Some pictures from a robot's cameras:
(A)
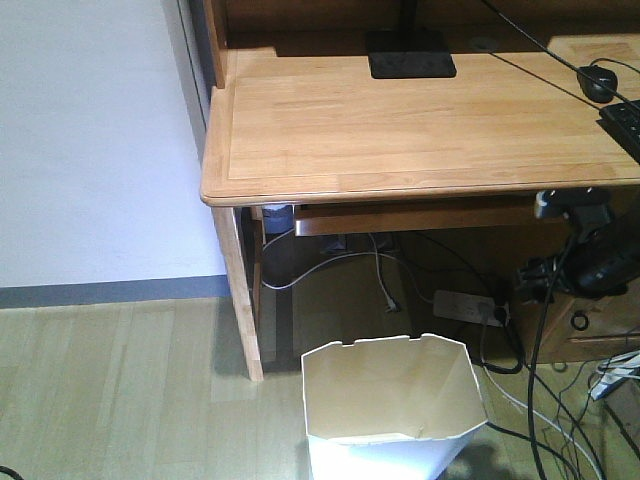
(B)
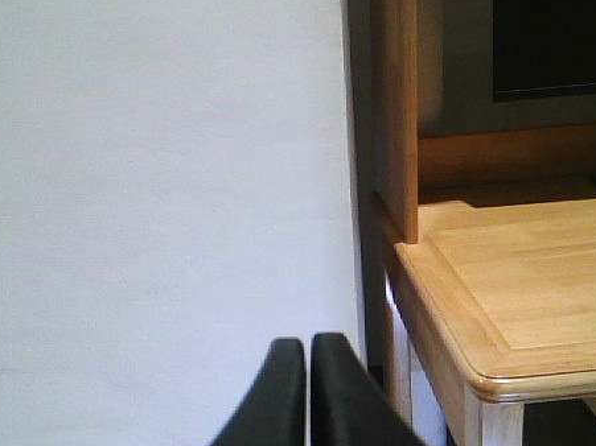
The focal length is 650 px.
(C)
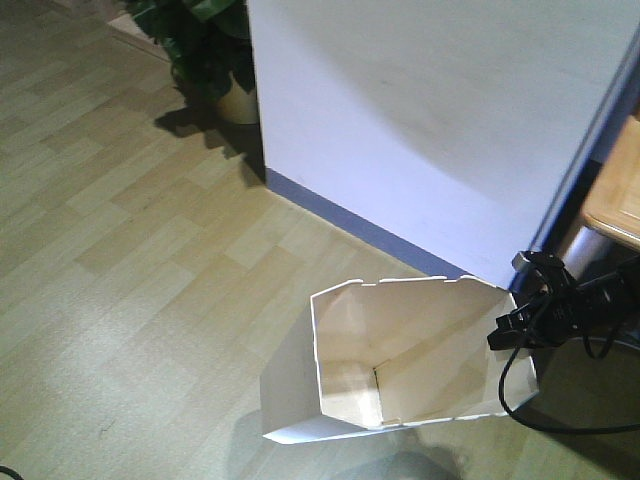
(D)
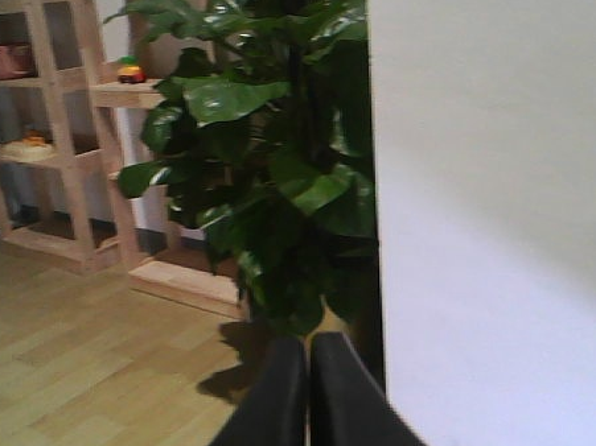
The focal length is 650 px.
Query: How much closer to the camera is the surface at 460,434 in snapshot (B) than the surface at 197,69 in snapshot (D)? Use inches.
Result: 41.8
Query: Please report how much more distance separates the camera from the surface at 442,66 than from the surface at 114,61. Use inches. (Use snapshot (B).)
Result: 11.2
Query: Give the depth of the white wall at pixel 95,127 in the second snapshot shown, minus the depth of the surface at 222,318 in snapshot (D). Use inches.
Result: -64.2
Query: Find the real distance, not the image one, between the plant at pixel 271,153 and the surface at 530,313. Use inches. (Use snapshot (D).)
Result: 29.0
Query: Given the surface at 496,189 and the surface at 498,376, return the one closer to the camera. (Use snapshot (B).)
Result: surface at 498,376
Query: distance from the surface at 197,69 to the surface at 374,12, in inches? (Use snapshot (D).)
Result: 25.6
